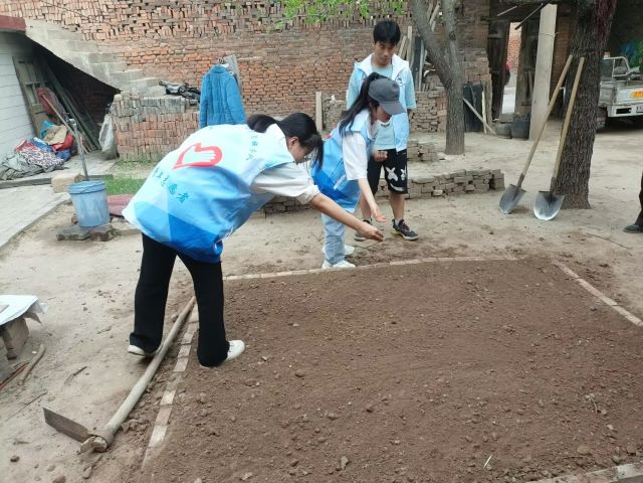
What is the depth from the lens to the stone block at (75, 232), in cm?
528.1
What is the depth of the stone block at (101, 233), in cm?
524.6
